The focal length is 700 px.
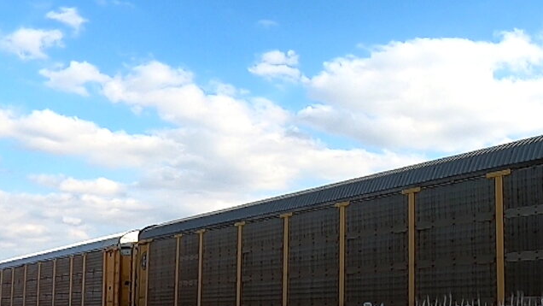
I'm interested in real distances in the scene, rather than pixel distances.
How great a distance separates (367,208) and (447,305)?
10.1 feet

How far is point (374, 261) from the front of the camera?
45.3 ft

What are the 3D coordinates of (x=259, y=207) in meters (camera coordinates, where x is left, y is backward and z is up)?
(0.28, -18.36, -1.42)

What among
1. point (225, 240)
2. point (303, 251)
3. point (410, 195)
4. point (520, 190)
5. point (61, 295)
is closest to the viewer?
point (520, 190)

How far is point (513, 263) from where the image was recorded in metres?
10.8

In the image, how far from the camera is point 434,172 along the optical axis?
13070 mm

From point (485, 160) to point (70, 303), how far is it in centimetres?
2101

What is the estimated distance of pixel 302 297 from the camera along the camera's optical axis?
15.6 meters

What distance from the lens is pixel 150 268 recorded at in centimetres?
2305

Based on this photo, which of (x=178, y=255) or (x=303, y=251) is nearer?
(x=303, y=251)

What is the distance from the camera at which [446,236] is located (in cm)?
1219

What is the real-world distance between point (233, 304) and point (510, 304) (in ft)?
29.2

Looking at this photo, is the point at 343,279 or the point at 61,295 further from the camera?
the point at 61,295

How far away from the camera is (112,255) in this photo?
25.5 metres

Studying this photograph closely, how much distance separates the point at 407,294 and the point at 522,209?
2.99 m

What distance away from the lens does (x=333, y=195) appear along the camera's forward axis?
1566 centimetres

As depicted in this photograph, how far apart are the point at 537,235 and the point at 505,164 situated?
1.45 metres

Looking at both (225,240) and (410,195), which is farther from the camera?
(225,240)

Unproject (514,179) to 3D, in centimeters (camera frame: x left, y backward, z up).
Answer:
(-399, -1114, -43)

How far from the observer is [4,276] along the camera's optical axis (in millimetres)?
36972

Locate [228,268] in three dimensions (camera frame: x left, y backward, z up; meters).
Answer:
(1.13, -18.67, -3.07)

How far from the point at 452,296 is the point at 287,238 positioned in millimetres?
5541

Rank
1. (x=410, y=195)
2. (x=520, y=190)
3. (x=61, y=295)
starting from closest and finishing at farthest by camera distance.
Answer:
(x=520, y=190) < (x=410, y=195) < (x=61, y=295)
